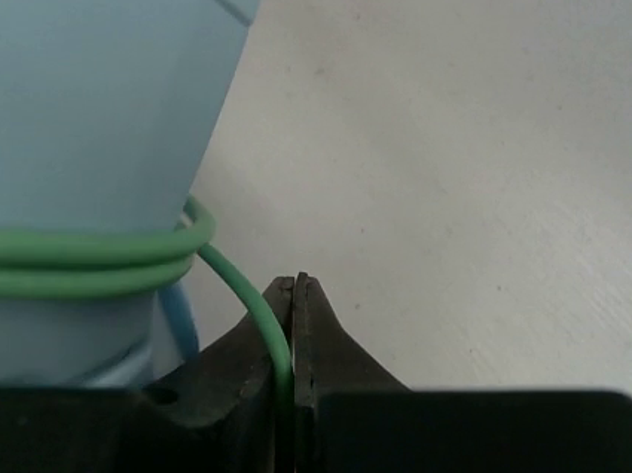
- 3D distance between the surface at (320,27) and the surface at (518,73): 12.3 centimeters
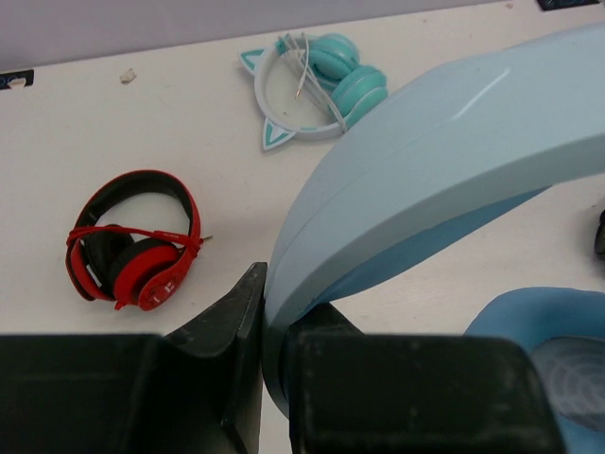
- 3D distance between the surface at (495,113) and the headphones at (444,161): 1.2 centimeters
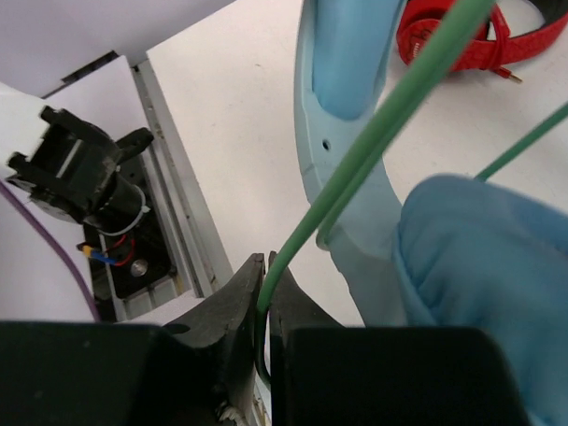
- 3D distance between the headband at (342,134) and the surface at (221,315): 8.2 centimeters
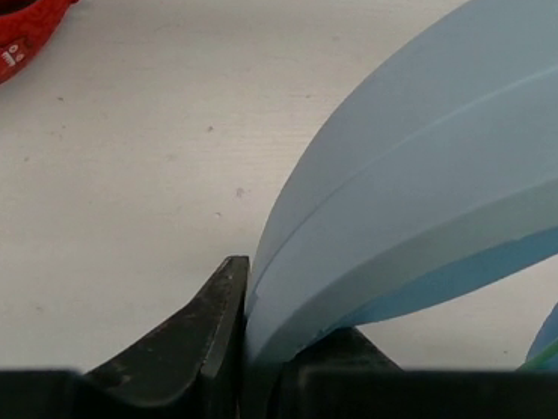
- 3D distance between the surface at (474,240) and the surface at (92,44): 35.5 centimeters
